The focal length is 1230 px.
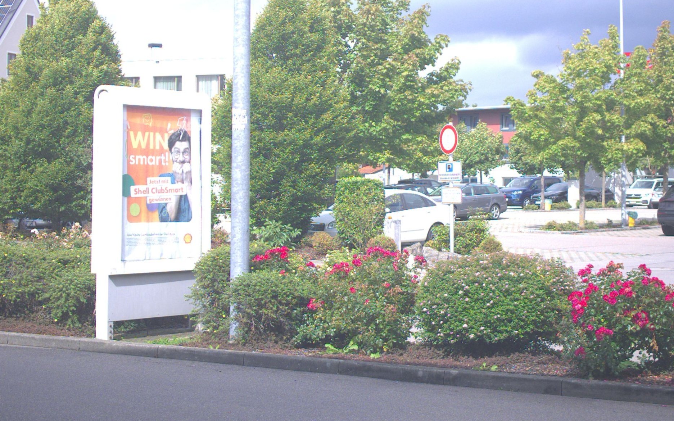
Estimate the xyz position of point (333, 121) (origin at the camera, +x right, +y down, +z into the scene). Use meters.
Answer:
(-0.08, -1.91, 26.52)

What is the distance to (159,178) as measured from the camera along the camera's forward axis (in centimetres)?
1339

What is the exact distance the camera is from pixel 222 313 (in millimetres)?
12952

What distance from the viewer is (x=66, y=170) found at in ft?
105

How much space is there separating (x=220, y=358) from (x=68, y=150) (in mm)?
22065

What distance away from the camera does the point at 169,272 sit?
44.3ft

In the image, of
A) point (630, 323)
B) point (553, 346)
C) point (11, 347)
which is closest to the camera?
point (630, 323)

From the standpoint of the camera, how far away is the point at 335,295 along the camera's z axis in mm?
11688

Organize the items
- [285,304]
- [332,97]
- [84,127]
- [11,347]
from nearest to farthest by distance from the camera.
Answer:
[285,304], [11,347], [332,97], [84,127]

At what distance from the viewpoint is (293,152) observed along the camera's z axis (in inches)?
1038

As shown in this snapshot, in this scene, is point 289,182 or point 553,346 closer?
point 553,346

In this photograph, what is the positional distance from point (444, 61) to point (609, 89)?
340 inches

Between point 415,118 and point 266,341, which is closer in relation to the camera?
point 266,341

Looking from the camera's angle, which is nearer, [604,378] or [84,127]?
[604,378]

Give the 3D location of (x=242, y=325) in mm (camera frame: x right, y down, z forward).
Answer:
(-915, 1102, 11932)

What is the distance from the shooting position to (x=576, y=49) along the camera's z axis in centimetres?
3867

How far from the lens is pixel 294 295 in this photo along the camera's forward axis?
38.0ft

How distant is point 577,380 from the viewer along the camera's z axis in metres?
9.51

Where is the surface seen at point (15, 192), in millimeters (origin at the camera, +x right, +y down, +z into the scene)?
(-8596, -486, 32988)

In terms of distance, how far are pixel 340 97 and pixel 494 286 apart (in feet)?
55.3

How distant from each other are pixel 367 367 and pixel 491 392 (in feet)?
3.90

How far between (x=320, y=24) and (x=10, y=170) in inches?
425

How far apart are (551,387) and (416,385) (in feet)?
3.89
